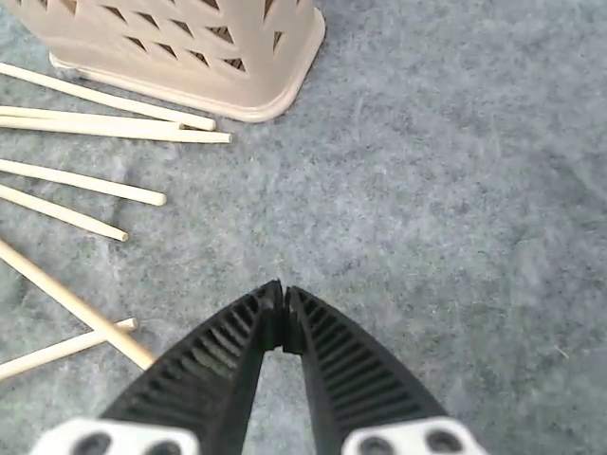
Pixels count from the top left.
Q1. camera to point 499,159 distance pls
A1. ~17.0cm

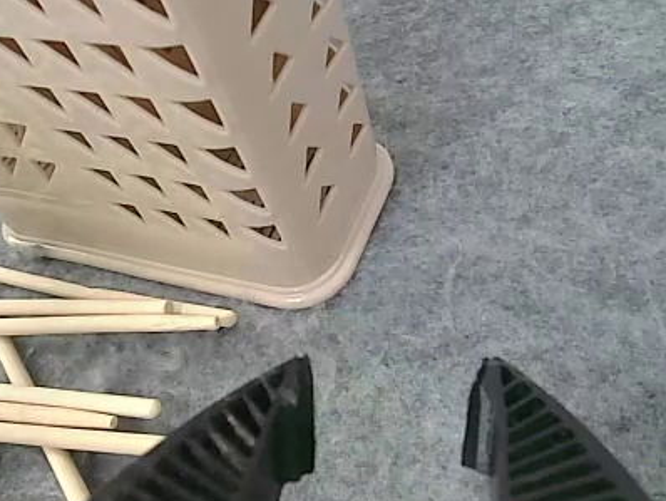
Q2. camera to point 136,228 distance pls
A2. ~23.7cm

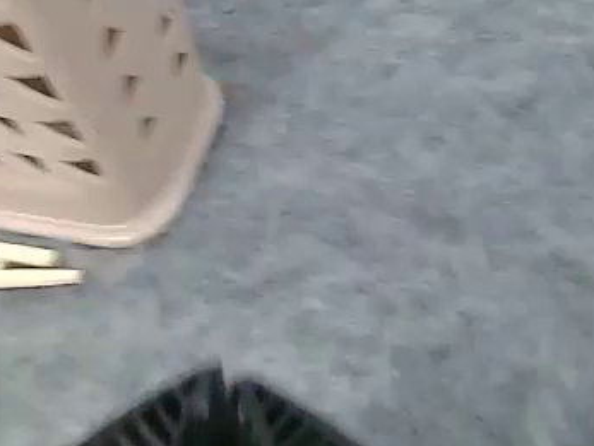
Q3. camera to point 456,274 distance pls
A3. ~20.5cm

